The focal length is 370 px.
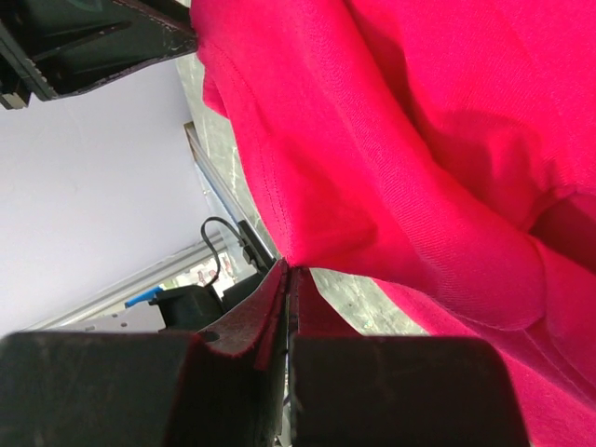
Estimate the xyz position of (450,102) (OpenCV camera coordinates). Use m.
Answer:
(0.036, -0.030, 0.091)

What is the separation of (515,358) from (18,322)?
2.597ft

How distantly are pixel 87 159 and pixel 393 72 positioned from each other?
530 mm

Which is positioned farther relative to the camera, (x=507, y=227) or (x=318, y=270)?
(x=318, y=270)

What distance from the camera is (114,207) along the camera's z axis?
595 mm

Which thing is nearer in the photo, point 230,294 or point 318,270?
point 318,270

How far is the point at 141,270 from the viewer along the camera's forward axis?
73.4 centimetres

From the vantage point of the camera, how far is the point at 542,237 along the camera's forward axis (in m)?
0.09

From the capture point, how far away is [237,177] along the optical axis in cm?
41.5

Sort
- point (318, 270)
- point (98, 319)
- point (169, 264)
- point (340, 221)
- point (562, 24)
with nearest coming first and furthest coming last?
1. point (562, 24)
2. point (340, 221)
3. point (318, 270)
4. point (98, 319)
5. point (169, 264)

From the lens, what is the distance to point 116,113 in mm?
491

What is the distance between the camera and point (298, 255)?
13.5 cm

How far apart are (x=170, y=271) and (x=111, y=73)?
0.60 meters

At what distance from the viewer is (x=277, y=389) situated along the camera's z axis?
0.05m

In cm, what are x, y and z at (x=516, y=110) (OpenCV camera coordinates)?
(4.7, -2.5, 8.1)

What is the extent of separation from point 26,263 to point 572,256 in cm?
69.9

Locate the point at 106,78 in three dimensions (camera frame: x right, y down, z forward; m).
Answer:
(-0.108, -0.078, 0.197)

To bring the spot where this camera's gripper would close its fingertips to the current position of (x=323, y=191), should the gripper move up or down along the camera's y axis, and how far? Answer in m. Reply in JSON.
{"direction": "up", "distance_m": 0.030}

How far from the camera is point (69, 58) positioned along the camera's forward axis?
0.19 meters

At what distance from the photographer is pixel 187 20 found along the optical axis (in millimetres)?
205

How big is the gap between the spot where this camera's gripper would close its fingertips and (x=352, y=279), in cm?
10.6

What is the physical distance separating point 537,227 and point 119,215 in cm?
64.2

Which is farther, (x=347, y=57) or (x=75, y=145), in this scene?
(x=75, y=145)

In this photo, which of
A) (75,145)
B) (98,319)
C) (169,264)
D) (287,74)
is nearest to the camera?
(287,74)

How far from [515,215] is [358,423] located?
7.7cm

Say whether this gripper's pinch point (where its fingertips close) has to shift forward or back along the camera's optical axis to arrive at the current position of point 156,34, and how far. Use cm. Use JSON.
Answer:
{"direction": "forward", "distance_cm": 4.5}

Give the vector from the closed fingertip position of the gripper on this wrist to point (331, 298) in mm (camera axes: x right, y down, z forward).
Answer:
(28, 46, 156)
